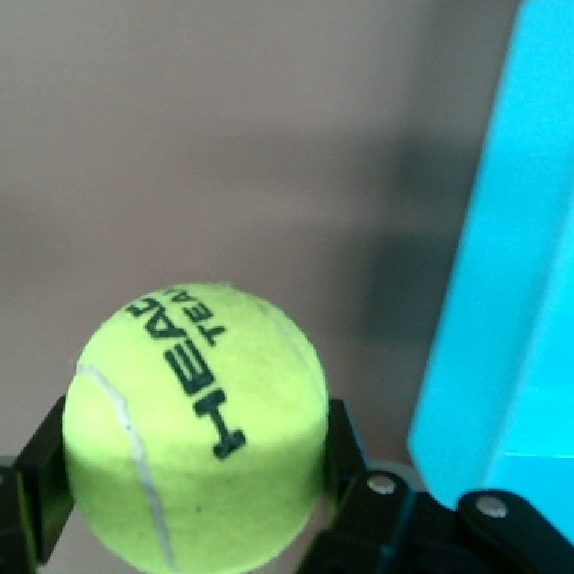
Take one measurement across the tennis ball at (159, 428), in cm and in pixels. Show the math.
True size ≈ 6.0 cm
Endpoints: (64, 428), (325, 428)
Apparent size = 325 − 64 = 261 px
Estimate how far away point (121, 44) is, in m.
0.301
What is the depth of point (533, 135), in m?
0.300
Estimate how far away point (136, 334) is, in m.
0.135
